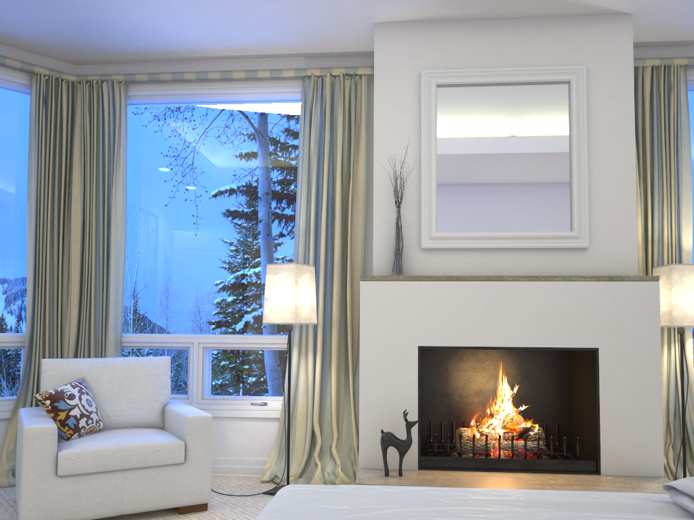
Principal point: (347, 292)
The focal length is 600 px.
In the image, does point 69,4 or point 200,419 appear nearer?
point 200,419

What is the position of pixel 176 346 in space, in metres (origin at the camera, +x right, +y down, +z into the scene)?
(-1.03, 0.33, 3.61)

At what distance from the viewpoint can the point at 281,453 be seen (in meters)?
3.42

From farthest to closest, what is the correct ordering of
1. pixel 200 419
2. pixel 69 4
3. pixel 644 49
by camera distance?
pixel 644 49
pixel 69 4
pixel 200 419

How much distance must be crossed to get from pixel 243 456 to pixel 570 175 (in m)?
2.39

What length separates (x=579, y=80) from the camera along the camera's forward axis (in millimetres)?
3076

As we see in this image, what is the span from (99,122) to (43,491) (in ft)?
7.26

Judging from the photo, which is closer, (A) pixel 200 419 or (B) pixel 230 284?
(A) pixel 200 419

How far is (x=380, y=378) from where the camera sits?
3.00 metres

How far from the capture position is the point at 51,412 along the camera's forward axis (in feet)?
8.87

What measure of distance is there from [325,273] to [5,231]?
1.90 m

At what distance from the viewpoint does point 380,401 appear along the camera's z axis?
2991 mm

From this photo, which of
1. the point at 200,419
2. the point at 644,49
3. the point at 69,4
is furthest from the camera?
the point at 644,49

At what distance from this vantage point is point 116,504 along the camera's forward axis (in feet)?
8.61

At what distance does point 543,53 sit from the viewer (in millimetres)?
3126

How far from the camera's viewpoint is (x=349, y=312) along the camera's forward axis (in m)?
3.42

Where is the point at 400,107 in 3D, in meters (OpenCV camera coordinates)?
(0.28, -0.98, 3.17)

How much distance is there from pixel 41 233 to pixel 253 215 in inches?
49.2

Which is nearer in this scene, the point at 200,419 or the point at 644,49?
the point at 200,419

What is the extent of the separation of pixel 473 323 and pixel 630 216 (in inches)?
38.4

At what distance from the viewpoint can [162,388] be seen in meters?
3.17

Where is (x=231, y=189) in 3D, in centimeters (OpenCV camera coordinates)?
(-71, -63, 371)

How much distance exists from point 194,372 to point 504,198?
2.03 metres
